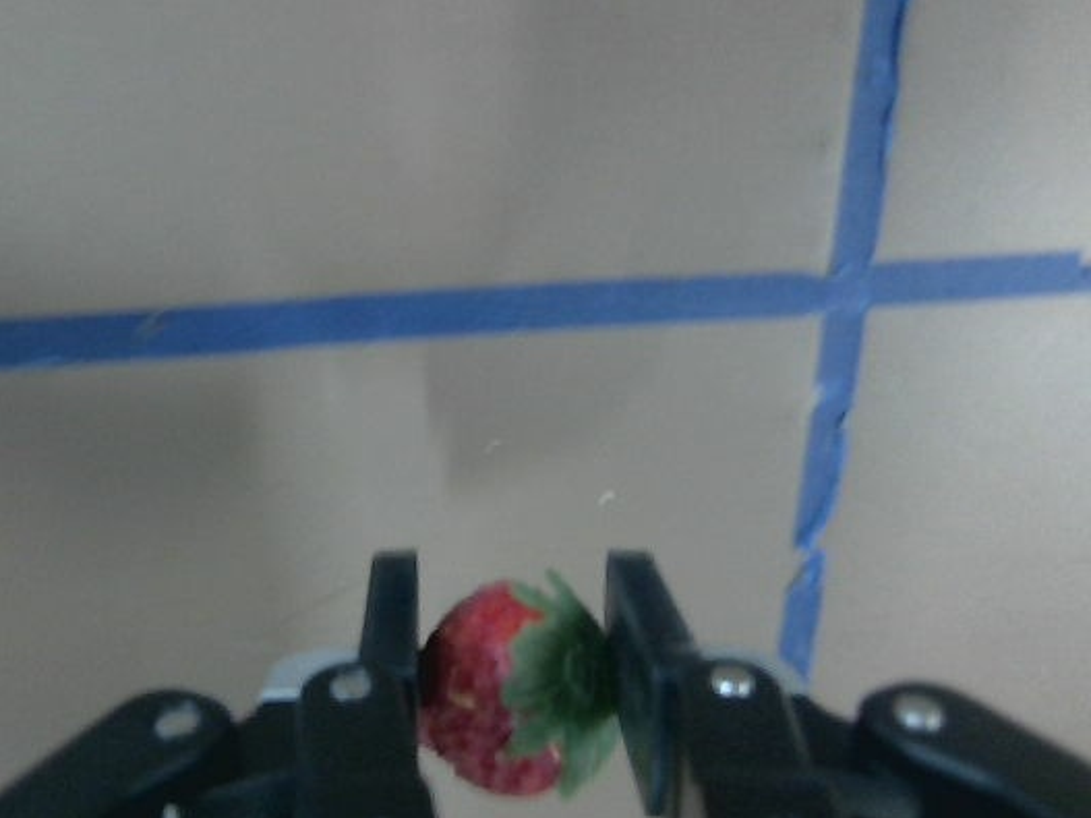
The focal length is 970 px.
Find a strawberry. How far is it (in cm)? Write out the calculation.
Location: (518, 684)
Edges: (517, 582), (517, 794)
Size in the image = 794 - 582 = 212 px
Physical size: about 3.1 cm
Distance from the camera = focal length * physical size / size in the image = 970 * 3.1 / 212 = 14.2 cm
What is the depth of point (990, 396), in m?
0.212
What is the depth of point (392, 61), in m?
0.163
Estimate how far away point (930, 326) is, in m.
0.202
